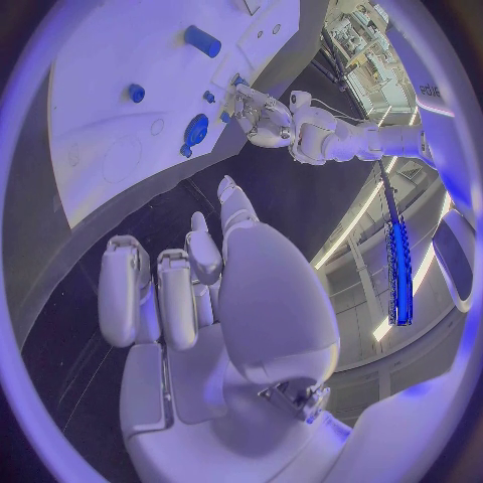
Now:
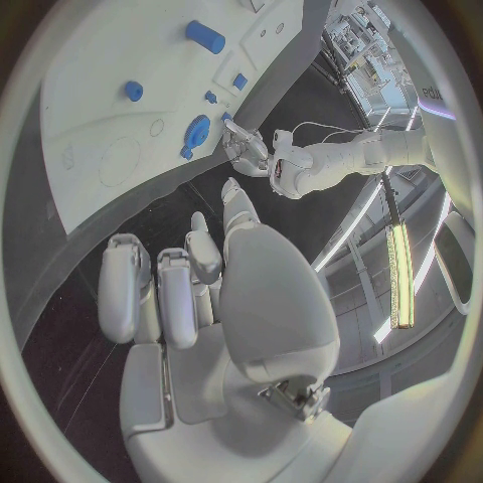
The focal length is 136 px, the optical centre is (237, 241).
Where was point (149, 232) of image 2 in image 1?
[150, 229]
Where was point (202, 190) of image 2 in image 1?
[202, 187]
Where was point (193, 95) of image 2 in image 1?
[192, 95]
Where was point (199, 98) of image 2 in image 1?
[198, 98]
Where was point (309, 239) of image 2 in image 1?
[308, 237]
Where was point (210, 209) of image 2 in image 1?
[211, 206]
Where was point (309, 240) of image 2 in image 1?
[308, 238]
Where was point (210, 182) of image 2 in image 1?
[210, 179]
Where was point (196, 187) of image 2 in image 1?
[196, 184]
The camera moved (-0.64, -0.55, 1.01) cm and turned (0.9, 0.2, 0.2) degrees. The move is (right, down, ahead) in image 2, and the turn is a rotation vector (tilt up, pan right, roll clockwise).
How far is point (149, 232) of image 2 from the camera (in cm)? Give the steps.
Match in image 1: (150, 229)
Lens distortion: too large to triangulate
Depth by eye ≈ 62.8 cm
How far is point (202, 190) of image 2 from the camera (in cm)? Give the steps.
Match in image 1: (202, 187)
Lens distortion: too large to triangulate
Depth by eye ≈ 84.2 cm
